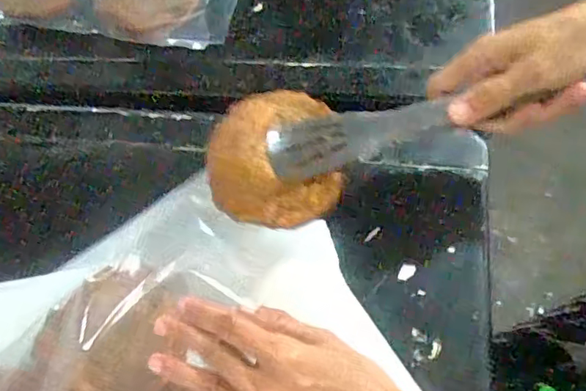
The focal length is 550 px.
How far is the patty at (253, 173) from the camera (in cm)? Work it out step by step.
Edge pixels: (206, 175), (345, 175)
Actual size ≈ 9.5 cm
Apparent size = 345 - 206 = 139 px
Distance from the camera = focal length * actual size / apparent size = 550 * 9.5 / 139 = 37.6 cm
